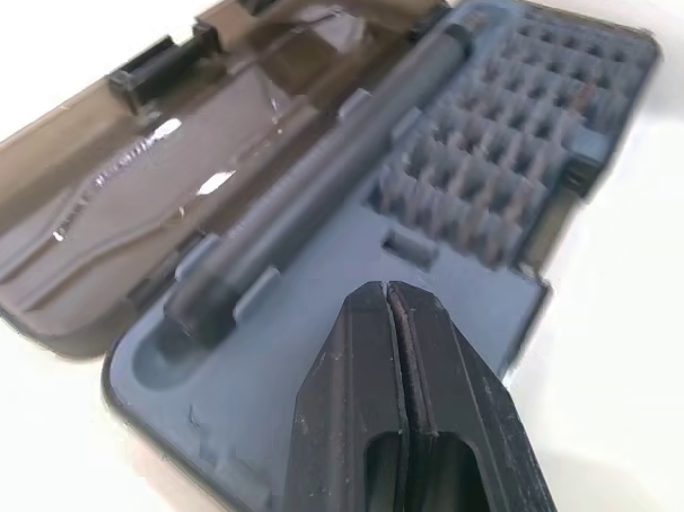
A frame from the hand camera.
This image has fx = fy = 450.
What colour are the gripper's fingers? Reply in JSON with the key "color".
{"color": "black"}
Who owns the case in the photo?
Can't tell from the photo.
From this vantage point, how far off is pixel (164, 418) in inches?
about 3.7 inches
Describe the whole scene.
An open case lies on a white surface, with a long dark rod-shaped tool and rows of small bits held in its blue-grey tray. Its see-through brownish lid is folded open to the left. The closed black fingers of a gripper reach in from the bottom of the view.
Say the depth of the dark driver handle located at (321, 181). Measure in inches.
about 4.8 inches
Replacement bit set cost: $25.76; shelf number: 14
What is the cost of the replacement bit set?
The replacement bit set costs $25.76.
